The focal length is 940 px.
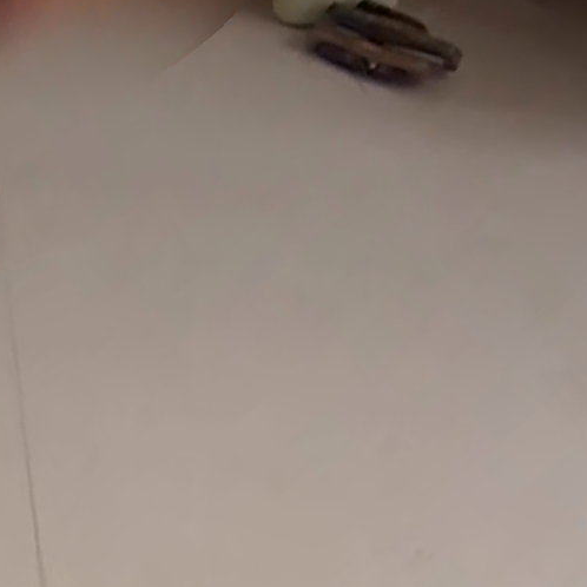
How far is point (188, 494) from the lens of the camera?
1.009 meters

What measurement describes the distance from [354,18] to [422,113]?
0.198 metres

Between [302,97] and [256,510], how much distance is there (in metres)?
0.824

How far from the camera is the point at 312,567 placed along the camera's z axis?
0.901 metres

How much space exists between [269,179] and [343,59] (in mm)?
230

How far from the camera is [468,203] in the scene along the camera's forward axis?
4.538 ft

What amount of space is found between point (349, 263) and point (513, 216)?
0.243 metres

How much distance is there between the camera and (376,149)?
149.0 cm

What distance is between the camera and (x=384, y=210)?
1.432m

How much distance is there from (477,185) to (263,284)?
0.349 m

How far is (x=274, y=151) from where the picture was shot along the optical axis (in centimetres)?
155.8

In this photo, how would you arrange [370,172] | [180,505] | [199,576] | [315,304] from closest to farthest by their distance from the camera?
[199,576]
[180,505]
[315,304]
[370,172]

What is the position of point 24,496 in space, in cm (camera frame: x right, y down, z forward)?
(-24.4, 18.4, 83.9)

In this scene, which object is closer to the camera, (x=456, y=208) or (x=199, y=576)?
(x=199, y=576)

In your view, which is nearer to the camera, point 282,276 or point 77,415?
point 77,415

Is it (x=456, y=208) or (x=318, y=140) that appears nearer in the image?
(x=456, y=208)

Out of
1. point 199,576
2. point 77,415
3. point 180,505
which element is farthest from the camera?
point 77,415

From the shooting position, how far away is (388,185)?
145.3 centimetres

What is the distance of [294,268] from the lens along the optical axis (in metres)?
1.408

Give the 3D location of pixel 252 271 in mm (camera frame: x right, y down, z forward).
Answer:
(-63, -34, 1456)

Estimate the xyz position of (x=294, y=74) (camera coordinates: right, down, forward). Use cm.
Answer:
(0.1, -37.3, 161.2)

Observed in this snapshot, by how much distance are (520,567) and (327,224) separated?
68.2 cm

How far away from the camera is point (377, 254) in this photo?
1.392m
